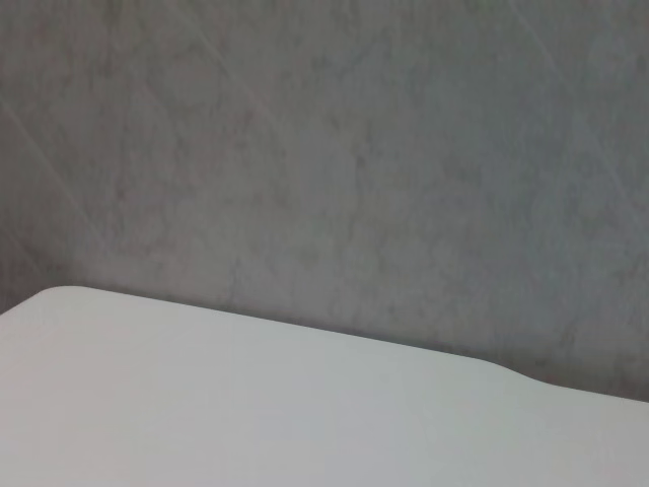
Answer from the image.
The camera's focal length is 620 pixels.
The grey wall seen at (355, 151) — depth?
519 mm.
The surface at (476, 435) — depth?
422 mm.
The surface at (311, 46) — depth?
504 mm.
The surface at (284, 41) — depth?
506 mm.
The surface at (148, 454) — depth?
352 mm.
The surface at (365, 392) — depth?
457 mm.
